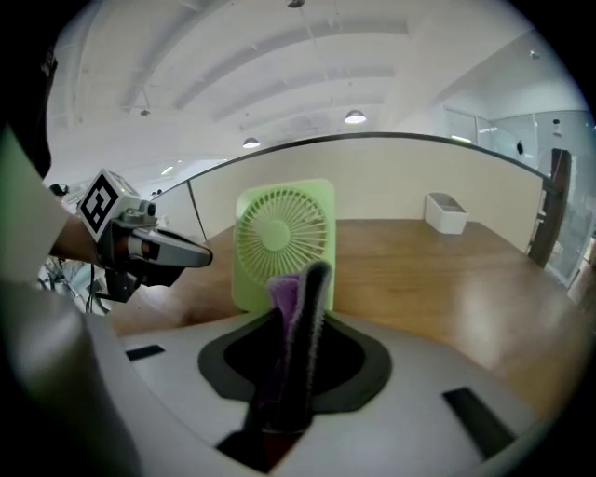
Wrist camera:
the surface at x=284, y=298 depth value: 9.7cm
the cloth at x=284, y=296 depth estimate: 9.8cm
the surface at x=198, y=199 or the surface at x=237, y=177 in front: the surface at x=237, y=177
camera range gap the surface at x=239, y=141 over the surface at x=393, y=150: 417.4cm
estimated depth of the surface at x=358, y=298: 17.1cm
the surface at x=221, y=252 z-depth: 34.7cm
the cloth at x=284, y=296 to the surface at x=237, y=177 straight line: 55.6cm
